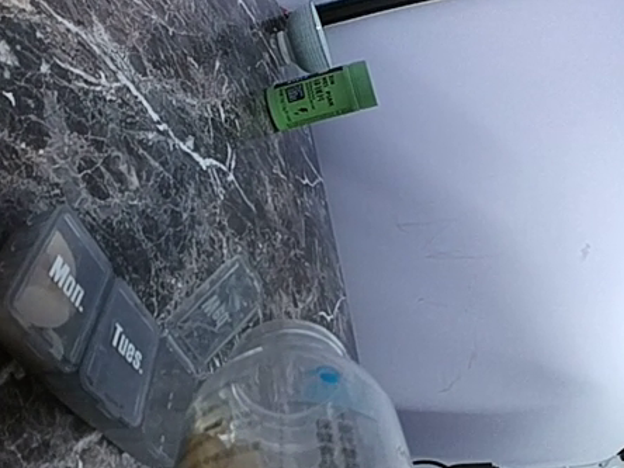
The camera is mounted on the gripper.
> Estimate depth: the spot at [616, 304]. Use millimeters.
673 mm.
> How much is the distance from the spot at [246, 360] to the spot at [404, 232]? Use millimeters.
678 mm.
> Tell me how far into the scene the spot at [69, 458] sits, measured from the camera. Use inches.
4.7 in.
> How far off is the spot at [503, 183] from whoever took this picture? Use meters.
0.729 m.
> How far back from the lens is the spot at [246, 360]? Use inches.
4.0 in.
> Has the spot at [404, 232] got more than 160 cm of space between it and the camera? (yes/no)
No.
